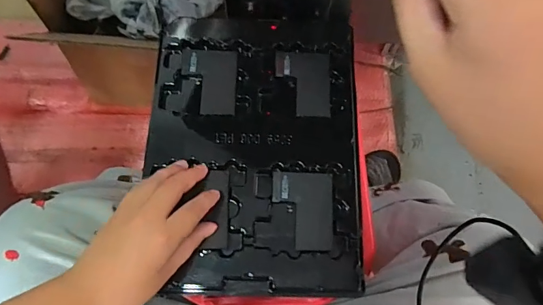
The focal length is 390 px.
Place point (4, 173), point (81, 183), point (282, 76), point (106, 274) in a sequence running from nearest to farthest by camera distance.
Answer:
point (106, 274), point (282, 76), point (81, 183), point (4, 173)

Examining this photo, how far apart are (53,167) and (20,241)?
0.666m

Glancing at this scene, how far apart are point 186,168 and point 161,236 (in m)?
0.083

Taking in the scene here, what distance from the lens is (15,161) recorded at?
1.108m

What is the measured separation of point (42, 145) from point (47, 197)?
700 millimetres

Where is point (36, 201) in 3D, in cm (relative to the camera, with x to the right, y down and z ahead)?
(-28.8, 6.0, 48.5)

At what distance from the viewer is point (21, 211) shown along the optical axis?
47.0 centimetres

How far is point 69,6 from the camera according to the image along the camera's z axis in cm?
88.4

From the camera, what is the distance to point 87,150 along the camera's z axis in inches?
41.04

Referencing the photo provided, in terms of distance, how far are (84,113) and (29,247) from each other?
692 mm

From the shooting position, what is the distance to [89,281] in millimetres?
291

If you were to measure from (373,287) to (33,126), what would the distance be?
40.06 inches

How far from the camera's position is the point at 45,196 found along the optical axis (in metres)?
0.498

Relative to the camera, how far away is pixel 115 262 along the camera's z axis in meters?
0.296

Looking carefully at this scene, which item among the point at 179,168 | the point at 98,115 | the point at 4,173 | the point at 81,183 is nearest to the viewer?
the point at 179,168

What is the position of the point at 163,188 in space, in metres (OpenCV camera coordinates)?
(-0.092, 0.031, 0.335)

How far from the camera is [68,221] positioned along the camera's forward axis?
18.85 inches

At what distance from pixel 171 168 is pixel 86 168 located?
0.775 metres

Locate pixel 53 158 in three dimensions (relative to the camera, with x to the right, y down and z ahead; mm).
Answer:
(-582, 17, 1056)

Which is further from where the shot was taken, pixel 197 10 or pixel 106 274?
pixel 197 10

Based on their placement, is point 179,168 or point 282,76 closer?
point 179,168

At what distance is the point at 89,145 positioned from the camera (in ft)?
3.561

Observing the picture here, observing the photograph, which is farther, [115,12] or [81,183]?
[115,12]
